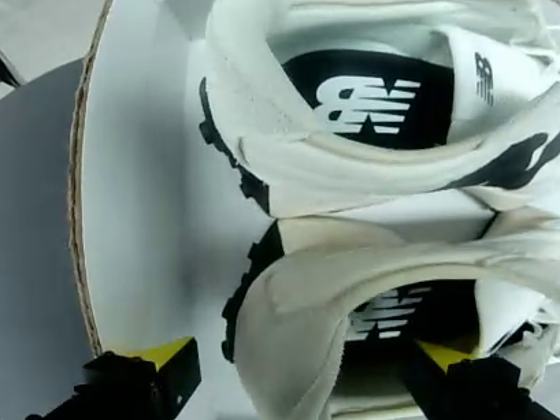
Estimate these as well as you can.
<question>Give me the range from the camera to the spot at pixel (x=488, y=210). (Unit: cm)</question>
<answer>16.5</answer>
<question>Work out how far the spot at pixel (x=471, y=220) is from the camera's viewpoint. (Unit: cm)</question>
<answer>16.6</answer>
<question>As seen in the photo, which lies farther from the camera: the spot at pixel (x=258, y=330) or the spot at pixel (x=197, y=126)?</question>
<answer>spot at pixel (x=197, y=126)</answer>
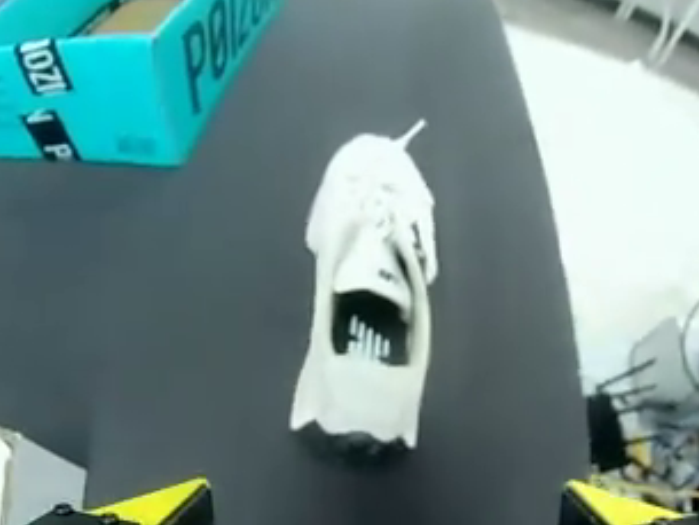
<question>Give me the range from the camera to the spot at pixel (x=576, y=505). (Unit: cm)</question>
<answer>9.5</answer>
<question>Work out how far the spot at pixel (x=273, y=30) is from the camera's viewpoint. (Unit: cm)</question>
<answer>65.0</answer>
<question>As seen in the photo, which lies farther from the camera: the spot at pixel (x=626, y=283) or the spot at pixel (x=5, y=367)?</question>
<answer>spot at pixel (x=626, y=283)</answer>
